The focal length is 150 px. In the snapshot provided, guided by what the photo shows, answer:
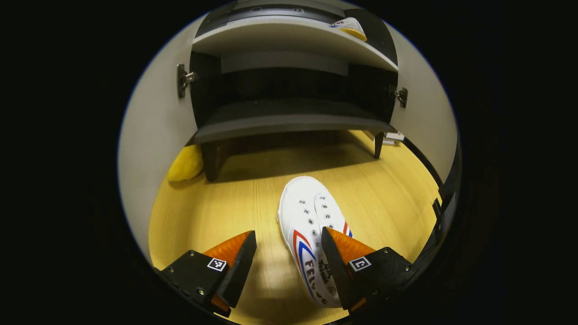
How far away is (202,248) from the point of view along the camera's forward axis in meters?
0.15

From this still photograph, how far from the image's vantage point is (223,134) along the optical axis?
7.49 inches

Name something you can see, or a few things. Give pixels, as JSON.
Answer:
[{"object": "shelved shoe", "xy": [347, 28]}, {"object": "white shoe", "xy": [311, 234]}, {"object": "wooden floor", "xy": [226, 203]}, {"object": "dark bottom shelf", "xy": [289, 119]}]

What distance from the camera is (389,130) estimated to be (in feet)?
0.81

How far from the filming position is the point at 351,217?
20.6 cm

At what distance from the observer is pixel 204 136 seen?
0.601ft

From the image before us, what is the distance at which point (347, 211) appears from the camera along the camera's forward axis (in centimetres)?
21.6

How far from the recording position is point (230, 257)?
8.8cm

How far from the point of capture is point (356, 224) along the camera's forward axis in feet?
0.65
